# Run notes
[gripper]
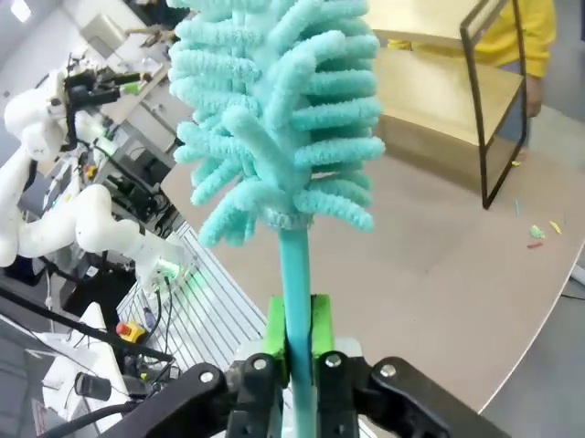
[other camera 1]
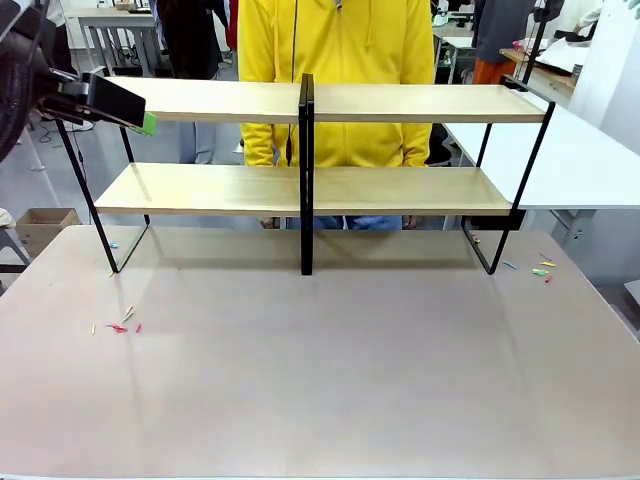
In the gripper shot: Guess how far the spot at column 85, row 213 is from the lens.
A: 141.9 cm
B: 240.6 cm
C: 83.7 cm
C
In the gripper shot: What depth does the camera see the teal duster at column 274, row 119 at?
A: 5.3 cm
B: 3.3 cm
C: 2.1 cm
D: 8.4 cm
D
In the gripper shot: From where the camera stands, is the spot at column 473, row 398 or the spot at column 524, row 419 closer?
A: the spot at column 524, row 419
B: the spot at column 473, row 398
B
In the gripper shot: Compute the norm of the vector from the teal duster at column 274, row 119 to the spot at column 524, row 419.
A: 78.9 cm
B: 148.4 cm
B
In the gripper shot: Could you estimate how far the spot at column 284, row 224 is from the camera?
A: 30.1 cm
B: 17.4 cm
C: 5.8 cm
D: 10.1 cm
D
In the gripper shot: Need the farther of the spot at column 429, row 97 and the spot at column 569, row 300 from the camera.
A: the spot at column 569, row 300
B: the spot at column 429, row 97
A
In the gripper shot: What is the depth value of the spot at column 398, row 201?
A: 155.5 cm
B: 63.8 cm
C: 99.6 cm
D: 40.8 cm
B
